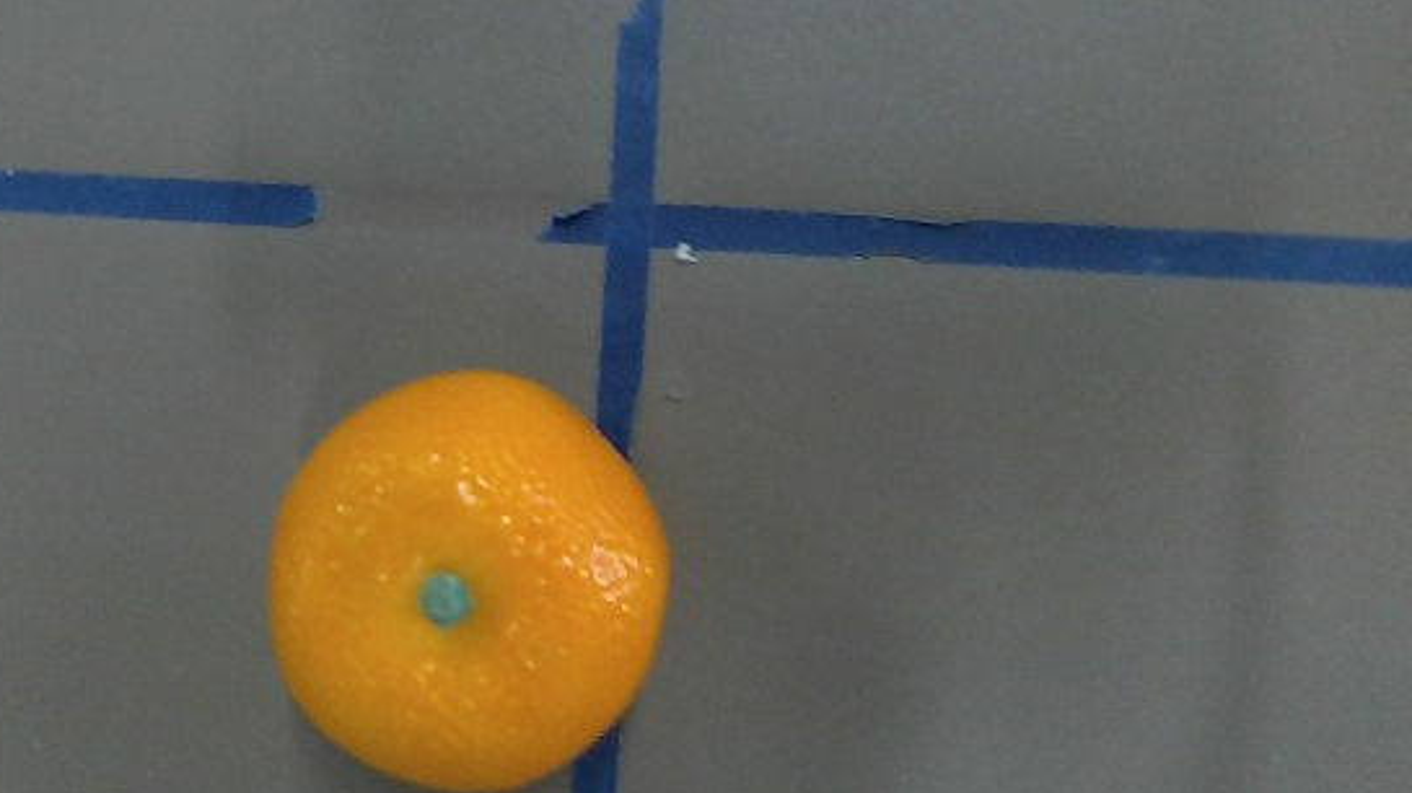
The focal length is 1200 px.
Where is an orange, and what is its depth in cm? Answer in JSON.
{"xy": [470, 550], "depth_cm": 21.0}
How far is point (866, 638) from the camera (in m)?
0.25
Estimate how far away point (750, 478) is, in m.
0.26
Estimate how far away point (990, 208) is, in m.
0.26
